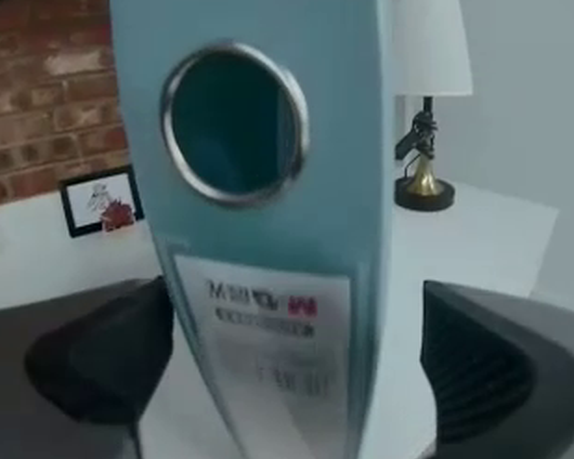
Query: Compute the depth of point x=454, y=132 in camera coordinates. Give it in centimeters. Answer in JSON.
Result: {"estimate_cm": 55}
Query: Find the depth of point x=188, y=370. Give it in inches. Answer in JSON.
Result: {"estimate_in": 11}
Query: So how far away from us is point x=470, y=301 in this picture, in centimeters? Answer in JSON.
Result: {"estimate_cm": 7}
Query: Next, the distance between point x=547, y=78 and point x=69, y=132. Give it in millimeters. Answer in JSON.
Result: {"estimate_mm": 997}
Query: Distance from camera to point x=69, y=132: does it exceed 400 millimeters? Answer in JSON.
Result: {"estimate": true}
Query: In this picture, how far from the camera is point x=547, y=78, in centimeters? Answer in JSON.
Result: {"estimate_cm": 37}
